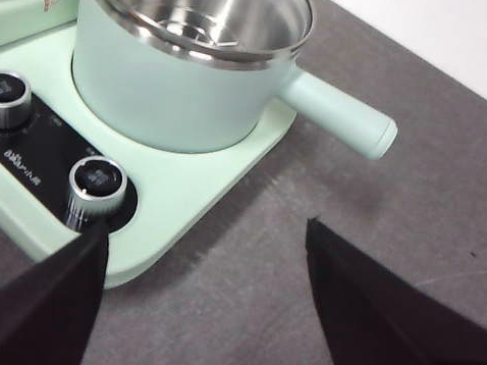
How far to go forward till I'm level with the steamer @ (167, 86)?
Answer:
0.162 m
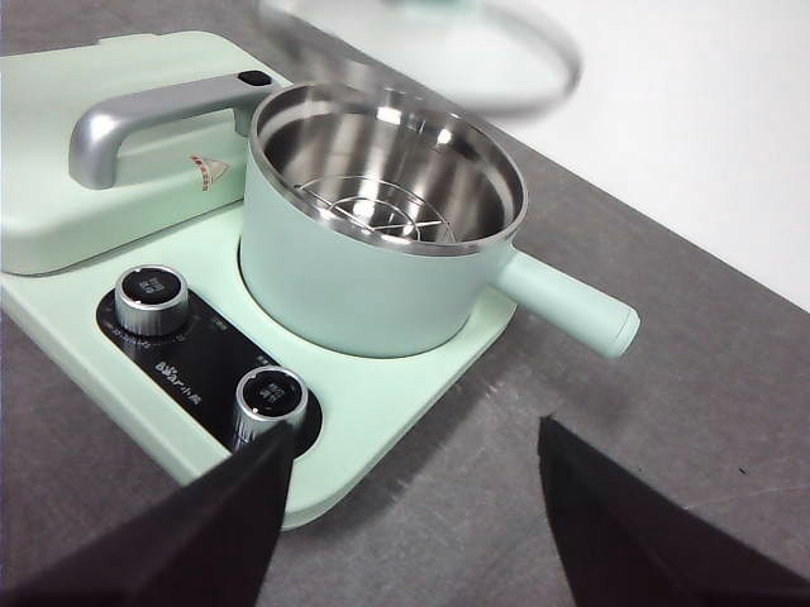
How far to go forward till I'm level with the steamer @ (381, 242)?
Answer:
0.152 m
